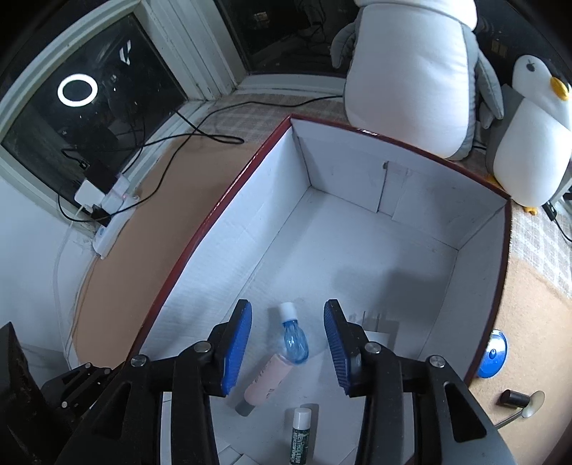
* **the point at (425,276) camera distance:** 7 inches
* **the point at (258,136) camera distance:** 13 inches
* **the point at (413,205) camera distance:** 7 inches
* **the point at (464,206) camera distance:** 5 inches
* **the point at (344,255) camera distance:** 8 inches
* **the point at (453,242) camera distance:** 7 inches
